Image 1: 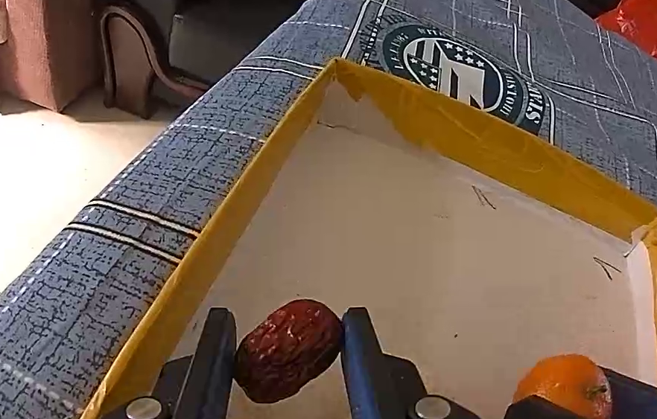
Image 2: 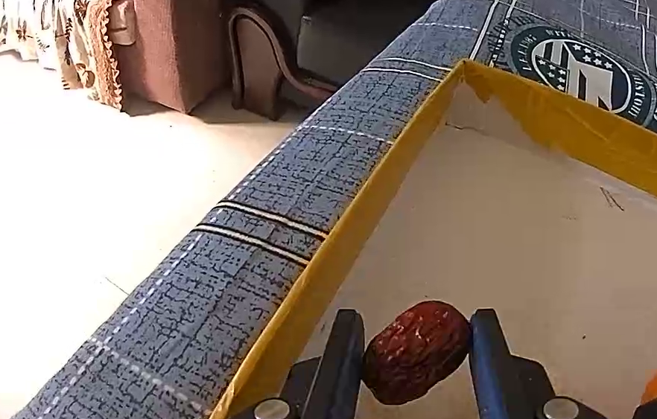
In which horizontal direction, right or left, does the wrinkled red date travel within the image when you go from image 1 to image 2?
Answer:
right
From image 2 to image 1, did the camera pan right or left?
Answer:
right
